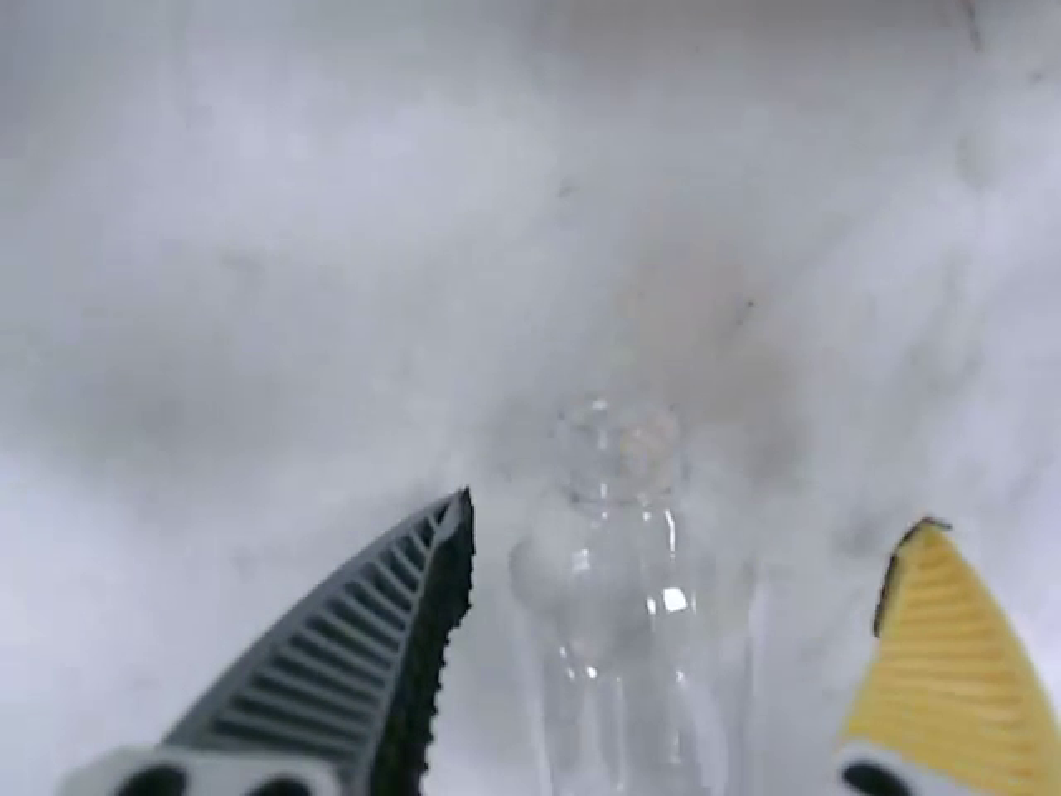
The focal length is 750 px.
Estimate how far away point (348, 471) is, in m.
0.143
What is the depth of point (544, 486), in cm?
13.3
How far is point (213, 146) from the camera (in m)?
0.119
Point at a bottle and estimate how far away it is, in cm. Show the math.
Location: (605, 571)
Opposite edges: (525, 616), (702, 589)
Span in the image = √((702 - 525)² + (616 - 589)²) = 179 px
True span ≈ 3.3 cm
Distance = focal length · true span / span in the image = 750 · 3.3 / 179 = 13.8 cm
